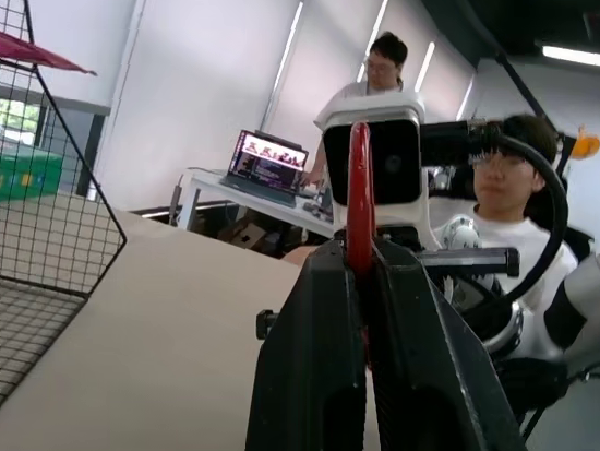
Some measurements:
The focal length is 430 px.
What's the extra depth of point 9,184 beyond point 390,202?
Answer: About 41.0 cm
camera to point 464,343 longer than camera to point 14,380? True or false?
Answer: False
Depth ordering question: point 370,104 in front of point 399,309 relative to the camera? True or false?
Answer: False
